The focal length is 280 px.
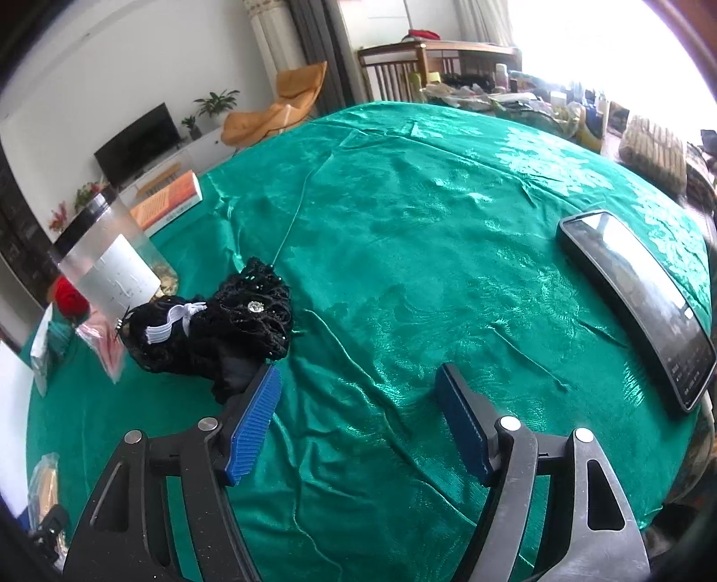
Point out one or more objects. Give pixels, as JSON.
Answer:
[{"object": "black lace hair accessory", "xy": [211, 331]}]

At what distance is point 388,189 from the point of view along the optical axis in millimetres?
235

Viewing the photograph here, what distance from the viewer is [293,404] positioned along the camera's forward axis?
0.409 ft

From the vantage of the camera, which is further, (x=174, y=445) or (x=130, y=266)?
(x=130, y=266)

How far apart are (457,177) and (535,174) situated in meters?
0.085

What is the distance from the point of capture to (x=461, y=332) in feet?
0.426

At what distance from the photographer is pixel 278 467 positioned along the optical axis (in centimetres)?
10.4

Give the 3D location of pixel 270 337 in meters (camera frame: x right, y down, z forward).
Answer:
(-0.039, 0.020, 0.125)

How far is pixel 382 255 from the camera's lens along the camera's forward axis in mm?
180

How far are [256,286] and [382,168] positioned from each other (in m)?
0.194

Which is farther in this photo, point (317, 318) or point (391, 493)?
point (317, 318)

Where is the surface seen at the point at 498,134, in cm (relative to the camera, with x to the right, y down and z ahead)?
(19.6, -22.1, 29.2)

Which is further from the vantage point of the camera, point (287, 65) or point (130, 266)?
point (287, 65)

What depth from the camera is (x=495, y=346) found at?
0.120 metres

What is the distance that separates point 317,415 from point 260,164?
395 mm

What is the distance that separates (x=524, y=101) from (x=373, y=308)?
2.156 ft

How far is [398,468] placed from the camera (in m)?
0.096

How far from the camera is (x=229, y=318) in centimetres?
12.3
